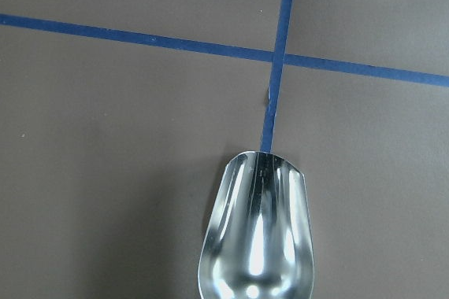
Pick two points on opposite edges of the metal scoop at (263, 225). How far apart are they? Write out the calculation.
Physical size ~ 8.9 cm
Endpoints: (209, 225), (309, 225)
Size in pixels = 309 - 209 = 100 px
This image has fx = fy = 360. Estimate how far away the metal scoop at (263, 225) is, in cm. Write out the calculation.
Depth = focal length * physical size / size in pixels = 360 * 8.9 / 100 = 32.0 cm
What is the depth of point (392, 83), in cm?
34.0
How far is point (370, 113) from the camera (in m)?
0.340
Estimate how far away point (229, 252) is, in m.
0.310
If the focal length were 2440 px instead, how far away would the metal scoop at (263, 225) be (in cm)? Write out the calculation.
Depth = focal length * physical size / size in pixels = 2440 * 8.9 / 100 = 217.2 cm
